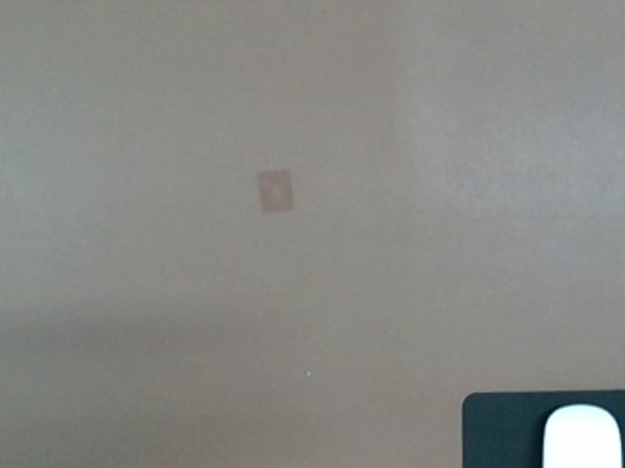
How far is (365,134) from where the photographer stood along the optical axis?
542 millimetres

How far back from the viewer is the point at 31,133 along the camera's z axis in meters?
0.556

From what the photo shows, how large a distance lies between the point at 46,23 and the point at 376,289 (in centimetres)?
30.8

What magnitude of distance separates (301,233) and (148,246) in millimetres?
113

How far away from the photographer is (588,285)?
1.752 ft

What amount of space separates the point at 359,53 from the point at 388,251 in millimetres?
146

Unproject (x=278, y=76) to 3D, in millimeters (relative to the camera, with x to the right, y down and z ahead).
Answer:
(-24, -114, 545)

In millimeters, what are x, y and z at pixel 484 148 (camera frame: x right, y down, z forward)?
(127, -63, 537)

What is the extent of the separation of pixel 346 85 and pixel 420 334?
0.627 feet

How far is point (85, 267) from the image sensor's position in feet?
1.818

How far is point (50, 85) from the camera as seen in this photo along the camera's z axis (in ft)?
1.819

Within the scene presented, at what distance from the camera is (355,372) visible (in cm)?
54.4

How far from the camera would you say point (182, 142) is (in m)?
0.550

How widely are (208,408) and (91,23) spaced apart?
0.294 metres

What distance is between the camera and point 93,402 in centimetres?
55.5

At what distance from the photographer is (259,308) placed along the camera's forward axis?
547 millimetres

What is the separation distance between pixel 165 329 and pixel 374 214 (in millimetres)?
178

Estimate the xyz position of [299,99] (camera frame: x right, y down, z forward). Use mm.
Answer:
(-9, -97, 545)
